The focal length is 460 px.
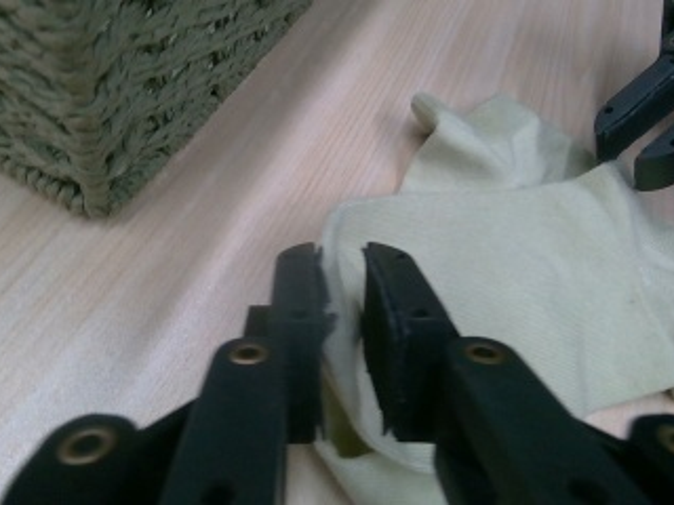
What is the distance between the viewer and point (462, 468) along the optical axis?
2.66 inches

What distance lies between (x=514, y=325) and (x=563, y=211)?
6.1 cm

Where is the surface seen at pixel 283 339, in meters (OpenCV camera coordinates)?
(-0.009, 0.014, 0.073)

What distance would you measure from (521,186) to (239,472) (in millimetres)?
156

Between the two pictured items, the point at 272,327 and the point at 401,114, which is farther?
the point at 401,114

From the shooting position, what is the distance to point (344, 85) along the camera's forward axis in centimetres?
18.2

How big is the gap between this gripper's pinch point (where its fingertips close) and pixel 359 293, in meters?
0.007

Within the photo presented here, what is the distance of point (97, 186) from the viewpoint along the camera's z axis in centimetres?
10.6

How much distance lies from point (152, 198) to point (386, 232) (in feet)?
0.23

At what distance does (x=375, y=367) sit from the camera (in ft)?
0.29

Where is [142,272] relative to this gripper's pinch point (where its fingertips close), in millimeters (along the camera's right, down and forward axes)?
(-52, -2, 4)

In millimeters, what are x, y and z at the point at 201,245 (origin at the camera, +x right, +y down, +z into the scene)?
(-39, -2, 128)

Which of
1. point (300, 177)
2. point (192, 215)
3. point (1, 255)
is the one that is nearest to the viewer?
point (1, 255)

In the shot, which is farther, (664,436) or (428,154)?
(428,154)

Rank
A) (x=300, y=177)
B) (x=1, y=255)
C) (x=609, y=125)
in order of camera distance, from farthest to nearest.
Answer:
(x=609, y=125)
(x=300, y=177)
(x=1, y=255)

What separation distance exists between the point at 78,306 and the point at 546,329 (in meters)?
0.13

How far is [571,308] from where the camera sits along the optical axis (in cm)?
14.8

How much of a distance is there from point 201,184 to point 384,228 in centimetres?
5.8

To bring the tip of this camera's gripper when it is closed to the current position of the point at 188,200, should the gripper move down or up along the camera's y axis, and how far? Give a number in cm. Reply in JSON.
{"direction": "up", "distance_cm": 2.3}

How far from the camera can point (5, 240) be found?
0.359ft

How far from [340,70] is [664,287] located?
141mm

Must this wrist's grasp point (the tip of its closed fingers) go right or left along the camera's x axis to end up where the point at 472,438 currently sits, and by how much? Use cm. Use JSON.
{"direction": "right", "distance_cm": 1.8}

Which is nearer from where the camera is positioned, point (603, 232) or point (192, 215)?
point (192, 215)

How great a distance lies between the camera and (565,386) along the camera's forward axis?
12.8cm

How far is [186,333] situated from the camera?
11.5 centimetres

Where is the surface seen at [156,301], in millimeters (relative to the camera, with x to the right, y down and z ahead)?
(-47, 13, 116)

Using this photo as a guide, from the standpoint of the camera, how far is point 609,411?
0.14 meters
